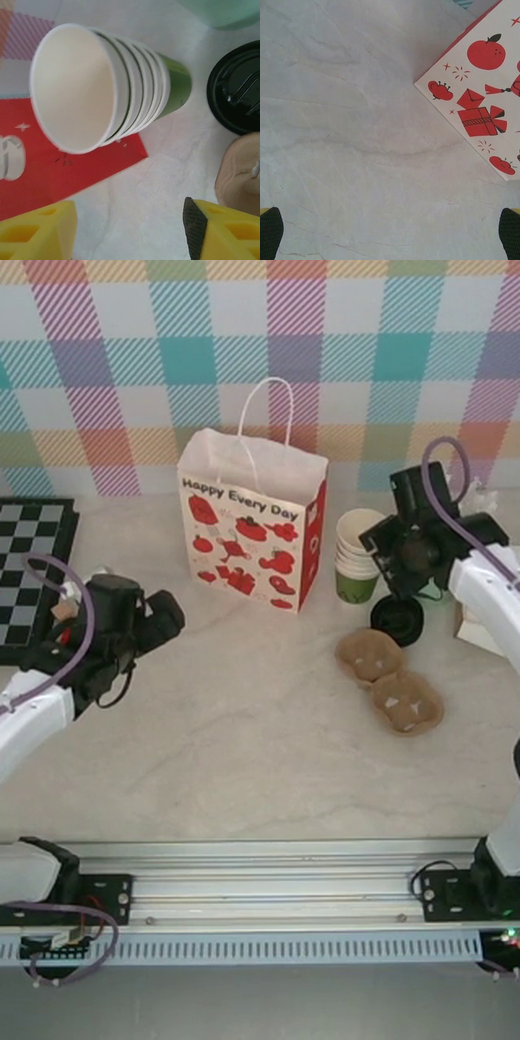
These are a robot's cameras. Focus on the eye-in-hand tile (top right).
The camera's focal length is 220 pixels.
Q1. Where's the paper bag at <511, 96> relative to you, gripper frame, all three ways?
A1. Right: 139 mm, up: 3 mm, forward: 177 mm.

